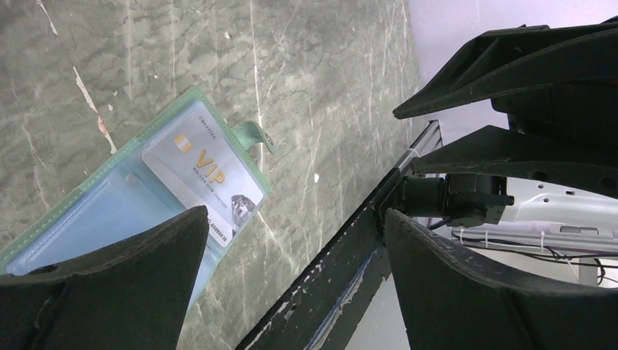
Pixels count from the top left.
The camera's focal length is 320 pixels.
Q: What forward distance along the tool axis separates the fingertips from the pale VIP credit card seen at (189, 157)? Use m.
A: Approximately 0.058 m
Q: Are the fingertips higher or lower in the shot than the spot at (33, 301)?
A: Higher
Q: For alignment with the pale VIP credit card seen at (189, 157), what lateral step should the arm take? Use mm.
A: Left by 72 mm
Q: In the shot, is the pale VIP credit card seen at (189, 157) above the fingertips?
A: Yes
